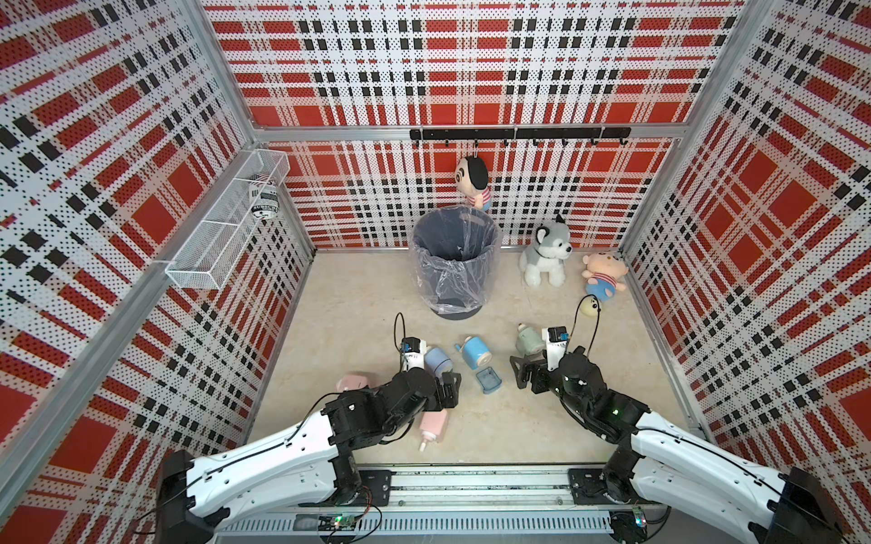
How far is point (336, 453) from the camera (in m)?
0.497
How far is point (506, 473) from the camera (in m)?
0.781
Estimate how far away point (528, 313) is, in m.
1.066
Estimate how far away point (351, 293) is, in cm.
111.1
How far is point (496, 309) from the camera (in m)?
1.074
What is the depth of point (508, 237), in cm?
128.4
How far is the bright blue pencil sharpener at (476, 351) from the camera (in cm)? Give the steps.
Endpoints: (466, 337), (485, 365)
Real size ≈ 8.9 cm
Size in pixels = √((485 − 466)² + (365 − 337)²) = 34 px
Focal length ≈ 330 px
Depth = focal length × real size ÷ size in pixels = 330 × 8.9 ÷ 34 = 86.4 cm
